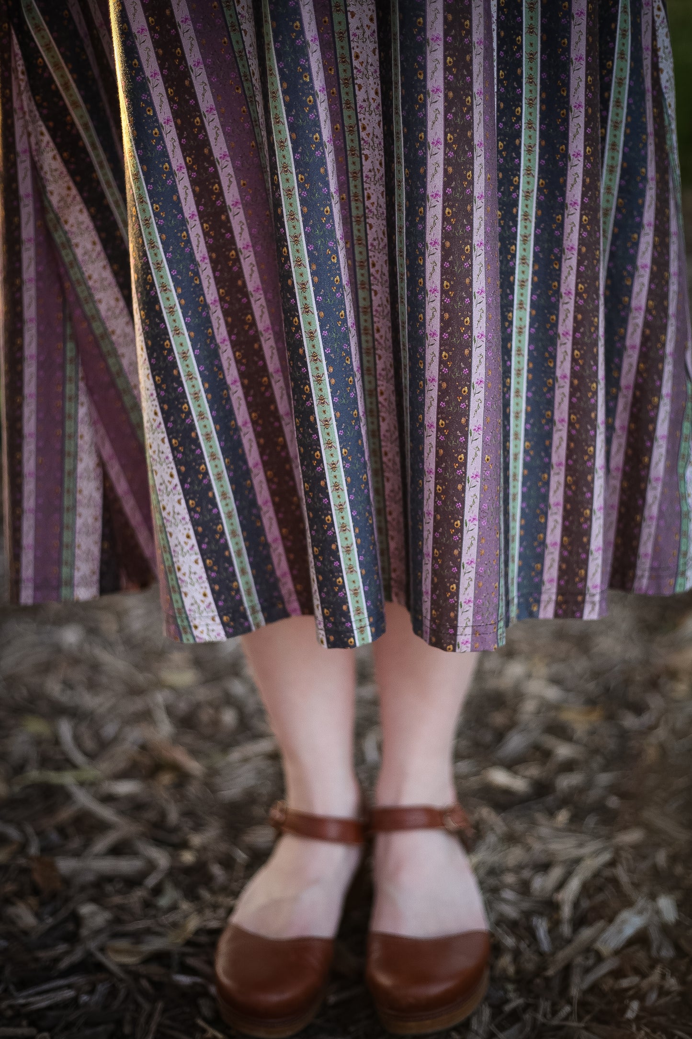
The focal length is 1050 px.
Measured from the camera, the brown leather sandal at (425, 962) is 79.1cm away.
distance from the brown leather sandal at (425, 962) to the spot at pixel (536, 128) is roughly 59.7cm
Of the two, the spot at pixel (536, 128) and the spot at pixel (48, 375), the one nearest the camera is the spot at pixel (536, 128).
